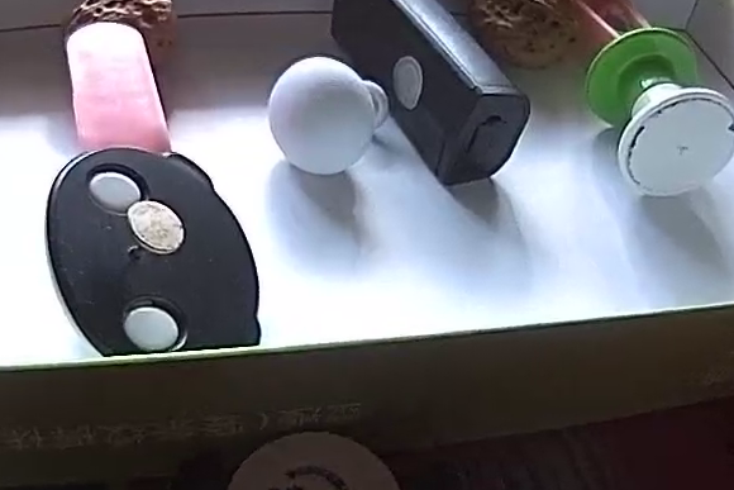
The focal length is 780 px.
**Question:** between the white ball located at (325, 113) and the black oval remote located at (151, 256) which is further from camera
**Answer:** The white ball.

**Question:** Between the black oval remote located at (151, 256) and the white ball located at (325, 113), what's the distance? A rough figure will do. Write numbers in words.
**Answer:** Five centimetres.

